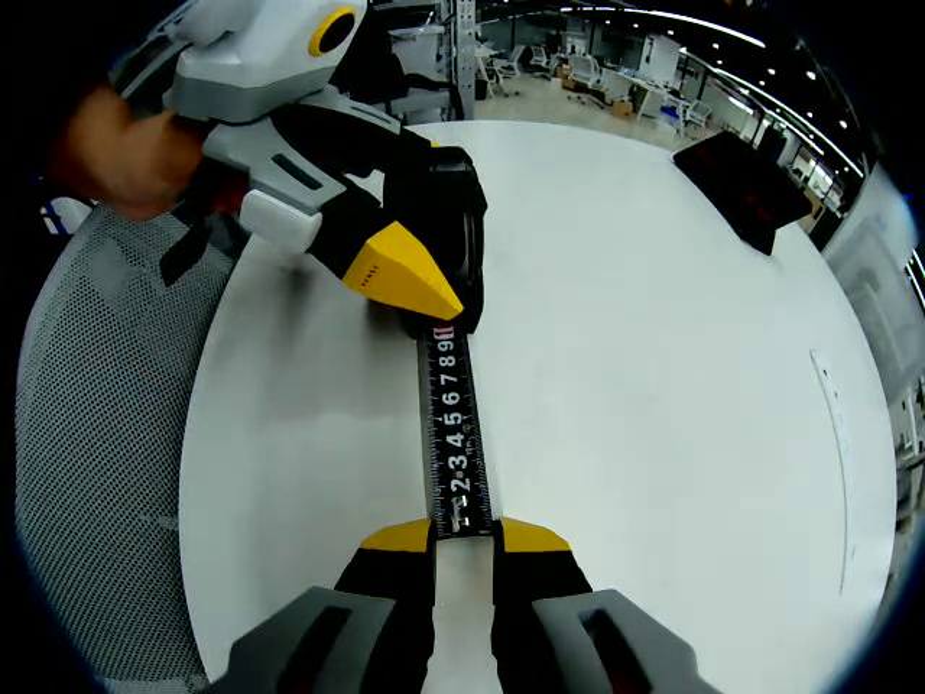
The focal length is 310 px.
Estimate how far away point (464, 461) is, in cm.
11.6
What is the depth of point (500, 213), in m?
0.230
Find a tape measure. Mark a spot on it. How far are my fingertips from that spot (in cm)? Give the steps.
Where the fingertips would meet: at (475, 507), depth ≈ 12.5 cm
Tape measure: at (460, 502), depth ≈ 10.9 cm
Ahead = object depth - fingertip depth = 10.9 - 12.5 = -1.6 cm
Right of the fingertips ≈ -0.6 cm
Down from the fingertips ≈ -1.0 cm
Total distance = sqrt(ahead^2 + right^2 + down^2) = sqrt((-1.6)^2 + (-0.6)^2 + (-1.0)^2) = 2.0 cm
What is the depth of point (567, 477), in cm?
13.6
